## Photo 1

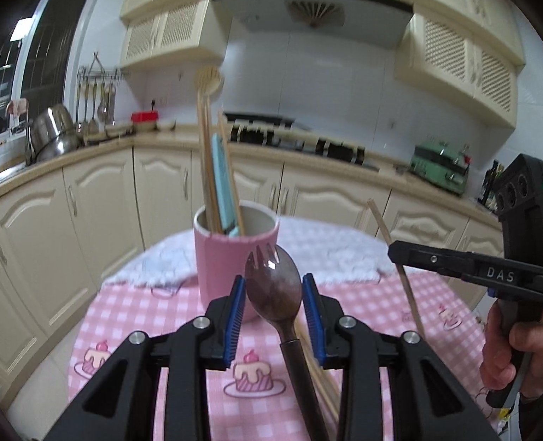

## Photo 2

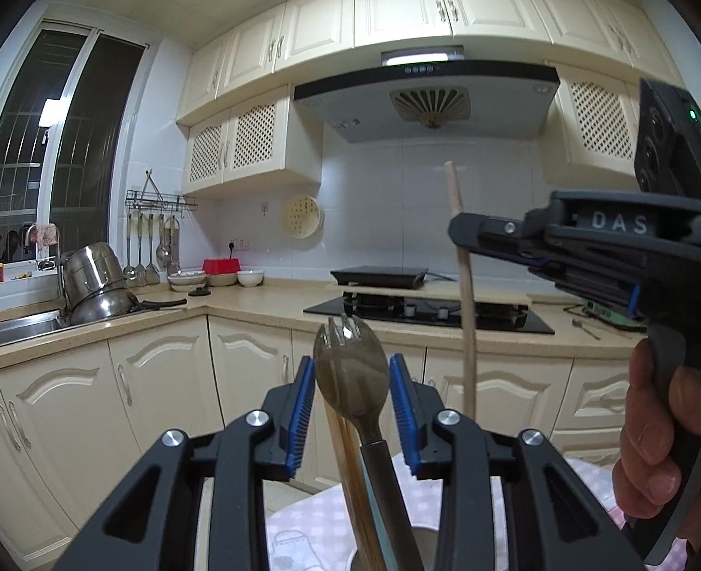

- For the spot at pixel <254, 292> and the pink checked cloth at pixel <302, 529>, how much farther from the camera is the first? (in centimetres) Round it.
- The difference in camera distance, the spot at pixel <254, 292> minus the pink checked cloth at pixel <302, 529>, is 108 centimetres.
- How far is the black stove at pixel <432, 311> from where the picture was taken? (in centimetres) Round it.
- Relative to the camera, the black stove at pixel <432, 311> sits at a depth of 82 centimetres.
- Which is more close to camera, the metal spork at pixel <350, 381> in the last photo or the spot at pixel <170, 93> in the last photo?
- Between the metal spork at pixel <350, 381> in the last photo and the spot at pixel <170, 93> in the last photo, the one that comes first in depth is the metal spork at pixel <350, 381> in the last photo.
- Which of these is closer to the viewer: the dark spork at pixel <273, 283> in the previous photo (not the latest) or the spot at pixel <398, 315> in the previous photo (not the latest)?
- Between the dark spork at pixel <273, 283> in the previous photo (not the latest) and the spot at pixel <398, 315> in the previous photo (not the latest), the one that comes first in depth is the dark spork at pixel <273, 283> in the previous photo (not the latest).
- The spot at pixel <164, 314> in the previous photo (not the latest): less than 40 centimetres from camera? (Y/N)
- Y
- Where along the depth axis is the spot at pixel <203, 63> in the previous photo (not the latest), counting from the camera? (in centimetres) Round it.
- The spot at pixel <203, 63> in the previous photo (not the latest) has a depth from the camera of 118 centimetres.
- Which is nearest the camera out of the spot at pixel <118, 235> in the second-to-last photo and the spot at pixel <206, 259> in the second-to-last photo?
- Between the spot at pixel <118, 235> in the second-to-last photo and the spot at pixel <206, 259> in the second-to-last photo, the one that comes first in depth is the spot at pixel <206, 259> in the second-to-last photo.
